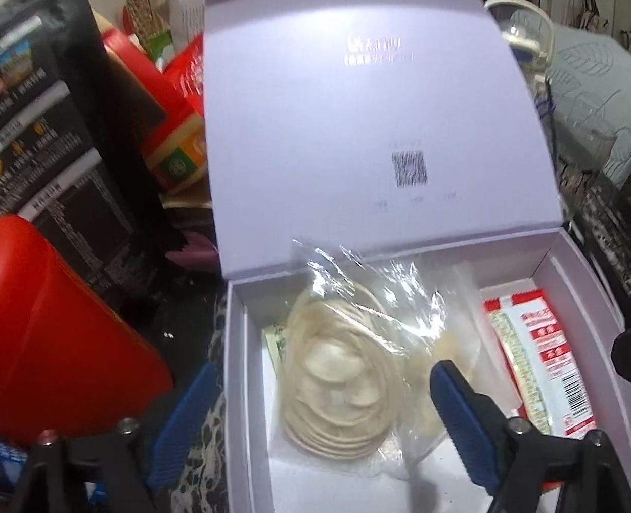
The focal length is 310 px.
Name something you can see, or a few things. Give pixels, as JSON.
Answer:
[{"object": "red container", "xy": [34, 339]}]

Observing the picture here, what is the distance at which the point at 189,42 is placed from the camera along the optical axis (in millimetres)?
283

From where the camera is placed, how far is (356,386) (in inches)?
5.48

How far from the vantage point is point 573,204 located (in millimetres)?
242

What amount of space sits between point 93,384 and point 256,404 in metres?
0.090

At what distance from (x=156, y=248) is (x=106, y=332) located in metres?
0.096

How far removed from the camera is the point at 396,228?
163 millimetres

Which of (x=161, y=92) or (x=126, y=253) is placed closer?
(x=161, y=92)

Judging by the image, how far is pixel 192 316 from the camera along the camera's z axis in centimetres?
22.4

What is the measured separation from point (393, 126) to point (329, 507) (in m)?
0.215

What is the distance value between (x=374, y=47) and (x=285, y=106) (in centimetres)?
7.3

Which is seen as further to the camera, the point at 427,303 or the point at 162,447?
the point at 427,303

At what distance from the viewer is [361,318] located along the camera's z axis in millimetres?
147

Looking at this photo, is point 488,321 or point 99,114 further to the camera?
point 488,321

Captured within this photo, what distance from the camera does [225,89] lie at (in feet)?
0.545

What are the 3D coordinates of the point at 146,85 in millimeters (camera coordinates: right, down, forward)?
(-99, -103, 144)

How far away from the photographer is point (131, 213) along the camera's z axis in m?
0.181

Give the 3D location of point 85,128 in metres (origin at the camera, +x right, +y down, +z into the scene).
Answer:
(-0.132, -0.076, 0.131)
